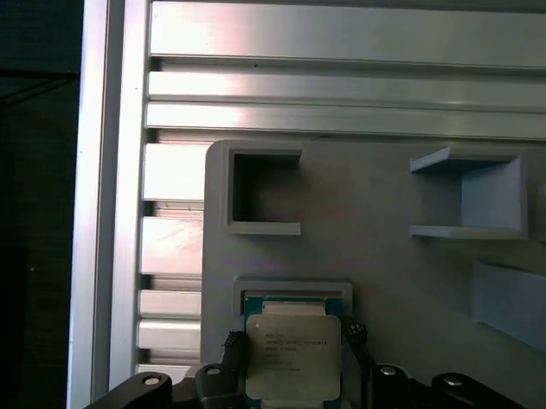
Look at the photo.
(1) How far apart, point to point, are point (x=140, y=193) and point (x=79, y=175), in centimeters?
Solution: Approximately 3 cm.
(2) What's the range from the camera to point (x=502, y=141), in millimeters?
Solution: Approximately 188 mm.
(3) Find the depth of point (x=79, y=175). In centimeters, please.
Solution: Approximately 19 cm.
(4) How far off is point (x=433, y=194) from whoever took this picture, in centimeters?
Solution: Approximately 18 cm.
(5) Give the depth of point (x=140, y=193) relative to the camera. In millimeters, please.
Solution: Approximately 187 mm.
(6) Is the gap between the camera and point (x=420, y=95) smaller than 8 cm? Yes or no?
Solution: No.
